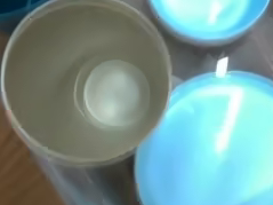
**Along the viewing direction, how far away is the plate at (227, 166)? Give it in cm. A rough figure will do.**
38 cm from the camera.

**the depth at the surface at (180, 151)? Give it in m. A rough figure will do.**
I'd say 0.38 m.

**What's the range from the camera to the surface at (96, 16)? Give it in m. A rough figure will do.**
It's about 0.22 m away.

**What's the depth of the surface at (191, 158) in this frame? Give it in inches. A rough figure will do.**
Depth: 15 in.

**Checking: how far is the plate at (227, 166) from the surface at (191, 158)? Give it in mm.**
Estimated: 39 mm.

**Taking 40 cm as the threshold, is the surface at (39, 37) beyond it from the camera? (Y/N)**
N

